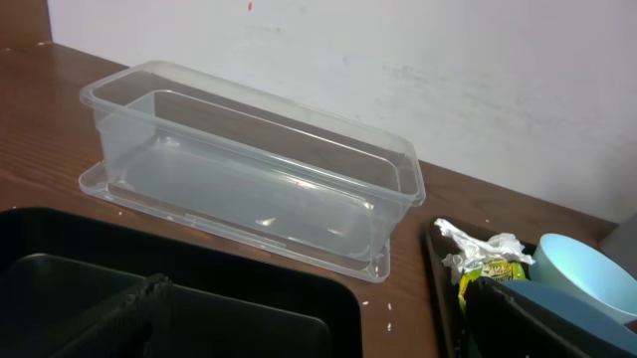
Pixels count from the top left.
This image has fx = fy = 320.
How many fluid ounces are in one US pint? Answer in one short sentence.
There are 16 US fluid ounces in one US pint.
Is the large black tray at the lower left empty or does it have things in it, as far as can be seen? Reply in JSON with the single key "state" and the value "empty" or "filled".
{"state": "empty"}
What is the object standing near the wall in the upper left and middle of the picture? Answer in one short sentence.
It is a clear plastic container.
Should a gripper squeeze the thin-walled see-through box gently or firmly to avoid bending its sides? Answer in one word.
Gently
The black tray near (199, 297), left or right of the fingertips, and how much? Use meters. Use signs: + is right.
-0.097
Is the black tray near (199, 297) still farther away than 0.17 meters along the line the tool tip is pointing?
no
